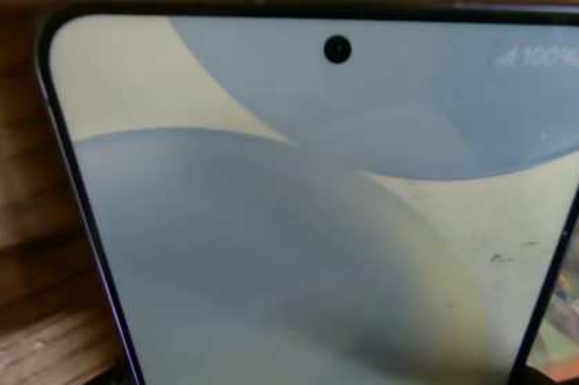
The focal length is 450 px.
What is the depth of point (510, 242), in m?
0.074
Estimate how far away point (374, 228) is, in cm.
7.3
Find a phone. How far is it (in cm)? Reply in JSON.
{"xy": [333, 154], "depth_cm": 6.6}
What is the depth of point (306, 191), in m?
0.069
